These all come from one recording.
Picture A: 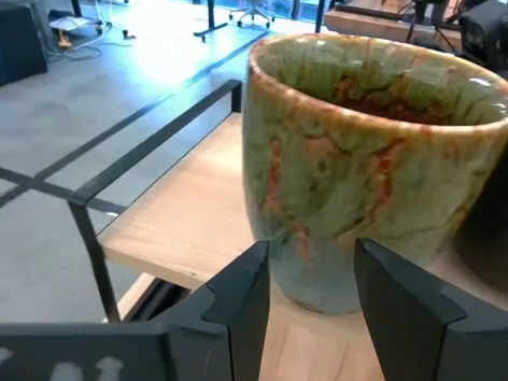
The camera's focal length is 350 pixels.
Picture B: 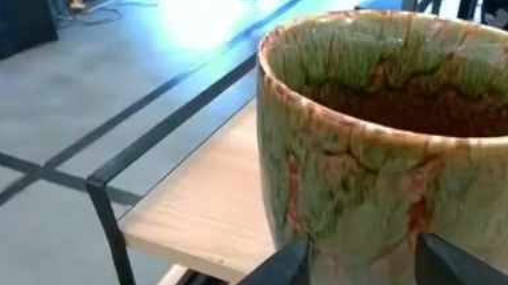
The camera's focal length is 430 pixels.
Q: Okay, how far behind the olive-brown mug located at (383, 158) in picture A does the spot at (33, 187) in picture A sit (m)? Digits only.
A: 1.65
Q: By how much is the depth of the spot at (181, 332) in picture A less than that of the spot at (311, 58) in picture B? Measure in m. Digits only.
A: 0.11
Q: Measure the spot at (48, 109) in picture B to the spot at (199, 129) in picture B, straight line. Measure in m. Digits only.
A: 0.79
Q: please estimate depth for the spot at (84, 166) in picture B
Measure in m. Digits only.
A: 1.93
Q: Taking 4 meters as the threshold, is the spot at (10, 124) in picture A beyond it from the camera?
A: no
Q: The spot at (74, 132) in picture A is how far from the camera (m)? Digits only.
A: 2.17
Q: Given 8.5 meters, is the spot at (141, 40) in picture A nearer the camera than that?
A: yes
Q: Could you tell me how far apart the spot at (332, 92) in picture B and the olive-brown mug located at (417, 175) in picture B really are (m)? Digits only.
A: 0.07
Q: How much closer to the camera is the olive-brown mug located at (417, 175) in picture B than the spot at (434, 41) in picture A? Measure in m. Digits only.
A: 1.21
